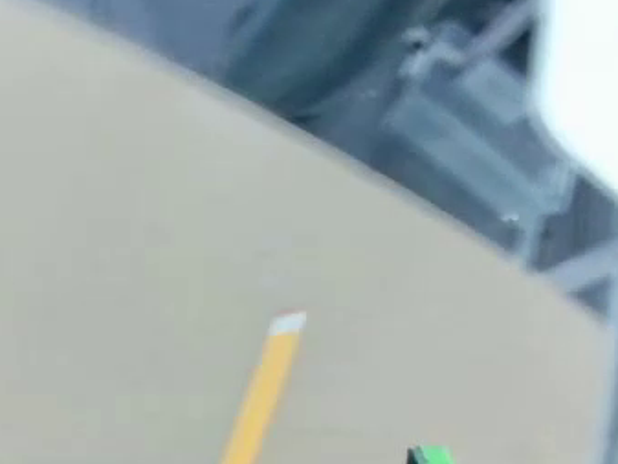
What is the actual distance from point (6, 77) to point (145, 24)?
127.2 centimetres

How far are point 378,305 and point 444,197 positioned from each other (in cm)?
134.7

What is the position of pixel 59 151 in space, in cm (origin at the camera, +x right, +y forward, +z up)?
(-15.4, 39.5, 5.3)

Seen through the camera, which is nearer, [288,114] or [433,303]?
[433,303]

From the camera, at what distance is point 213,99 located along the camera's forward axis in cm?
45.8

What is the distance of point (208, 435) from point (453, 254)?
23.3 cm

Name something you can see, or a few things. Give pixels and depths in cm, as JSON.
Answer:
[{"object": "orange pen", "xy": [241, 457], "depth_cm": 36.7}]

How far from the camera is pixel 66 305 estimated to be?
1.181ft

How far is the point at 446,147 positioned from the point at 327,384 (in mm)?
1416

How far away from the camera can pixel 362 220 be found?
46.9cm

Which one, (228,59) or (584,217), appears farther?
(584,217)

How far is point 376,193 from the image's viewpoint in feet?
1.586

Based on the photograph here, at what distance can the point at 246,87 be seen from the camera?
130.7cm

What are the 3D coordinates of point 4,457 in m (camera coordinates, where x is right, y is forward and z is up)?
(-0.160, 0.312, -0.118)

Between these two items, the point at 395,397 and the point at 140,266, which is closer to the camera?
the point at 140,266

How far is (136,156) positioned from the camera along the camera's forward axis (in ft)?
1.363

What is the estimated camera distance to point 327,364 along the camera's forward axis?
41.4cm

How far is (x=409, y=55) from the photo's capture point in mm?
1822
